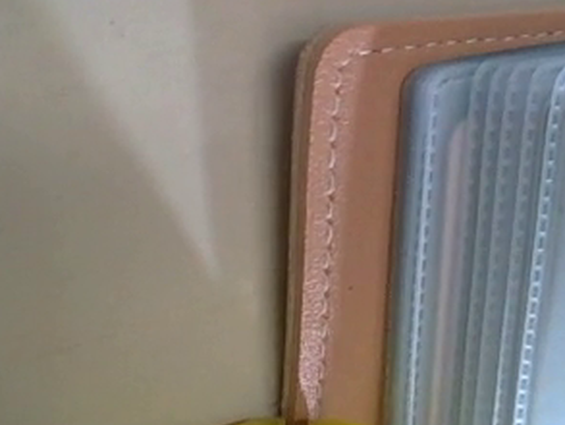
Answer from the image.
Guess how far the point at (429, 422) is from the lens. Report lengths in centimeters. Roughly is fine. Number only.
10

How far does the point at (440, 364) sit from the point at (382, 55)? Report lengths in centimeters. Roughly is fine. Number only.
4

The point at (284, 284) — depth? Report lengths in centimeters. Roughly is fine. Number only.
9

what is distance of the point at (332, 186) to the camera
Report lengths in centimeters. Roughly is fine. Number only.
8

